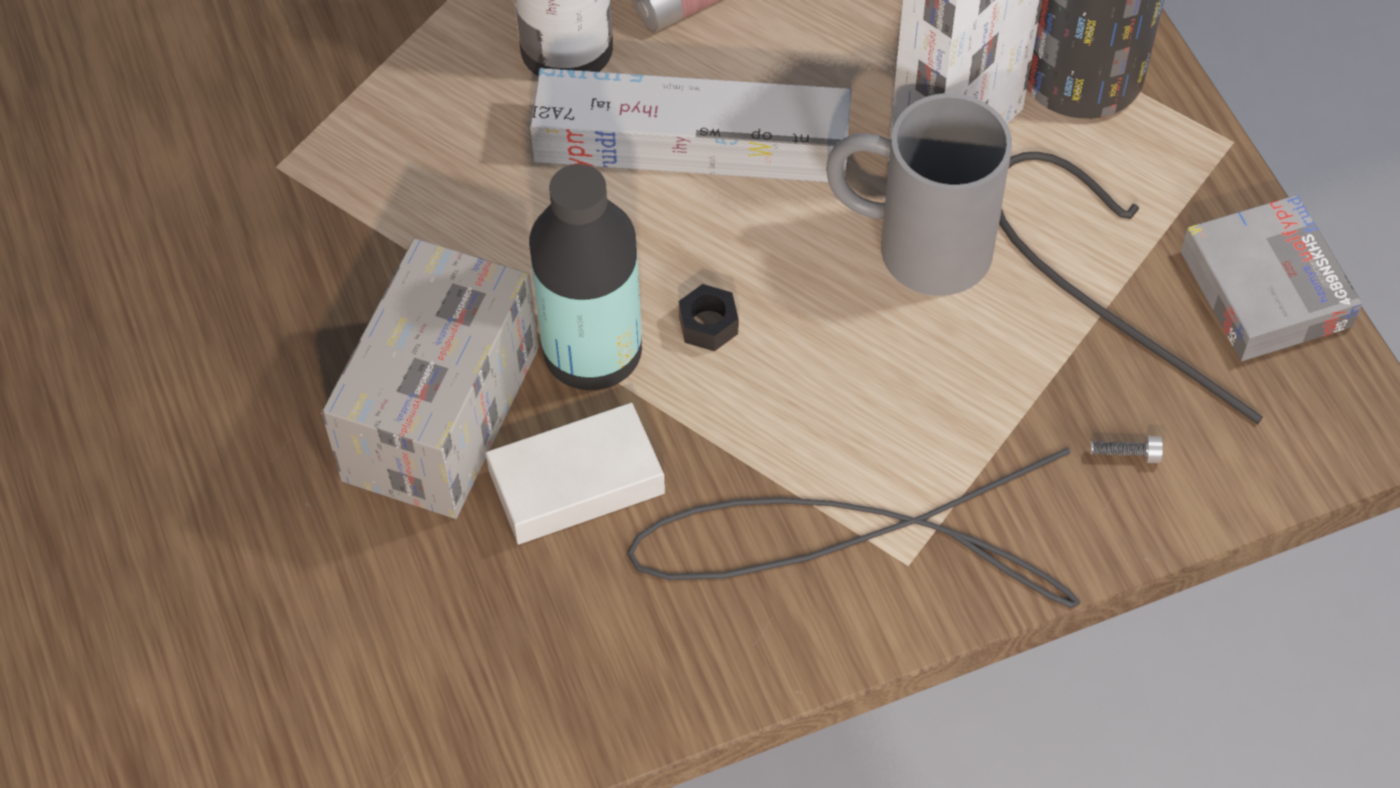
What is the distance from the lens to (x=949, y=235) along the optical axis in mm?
1307

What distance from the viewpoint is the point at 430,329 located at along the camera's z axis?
4.129 feet

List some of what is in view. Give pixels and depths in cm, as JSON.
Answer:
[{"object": "bolt", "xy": [1129, 448], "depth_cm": 129.2}]

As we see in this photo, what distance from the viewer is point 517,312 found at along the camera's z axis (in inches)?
50.33

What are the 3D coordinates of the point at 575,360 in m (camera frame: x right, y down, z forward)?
(-0.070, -0.019, 1.302)

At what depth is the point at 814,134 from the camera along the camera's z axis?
1376 mm

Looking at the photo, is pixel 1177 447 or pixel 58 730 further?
pixel 1177 447

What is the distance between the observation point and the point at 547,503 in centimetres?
126.4

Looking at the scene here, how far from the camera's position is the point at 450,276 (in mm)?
1277

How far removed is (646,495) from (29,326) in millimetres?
381

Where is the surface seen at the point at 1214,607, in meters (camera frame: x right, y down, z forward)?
(0.496, 0.206, 2.232)

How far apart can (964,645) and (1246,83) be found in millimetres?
1481

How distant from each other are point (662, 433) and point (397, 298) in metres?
0.17

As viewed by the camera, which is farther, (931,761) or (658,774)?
(931,761)

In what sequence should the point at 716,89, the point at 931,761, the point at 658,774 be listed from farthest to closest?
1. the point at 931,761
2. the point at 716,89
3. the point at 658,774

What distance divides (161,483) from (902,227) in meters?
0.44

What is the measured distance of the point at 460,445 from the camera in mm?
1250

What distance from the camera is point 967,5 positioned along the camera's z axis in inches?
49.73
